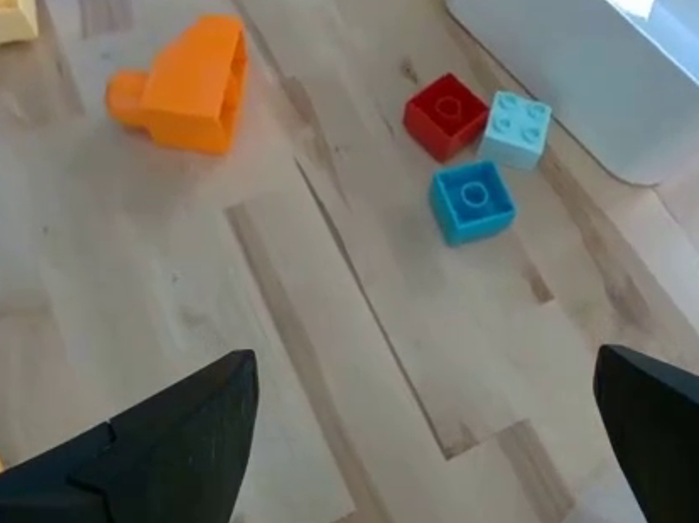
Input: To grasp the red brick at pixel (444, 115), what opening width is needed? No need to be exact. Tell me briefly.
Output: It's about 4 centimeters across.
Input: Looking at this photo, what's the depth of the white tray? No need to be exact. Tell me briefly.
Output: The depth is 26 centimeters.
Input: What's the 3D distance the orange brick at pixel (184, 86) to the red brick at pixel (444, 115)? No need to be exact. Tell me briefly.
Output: Roughly 13 centimeters in a straight line.
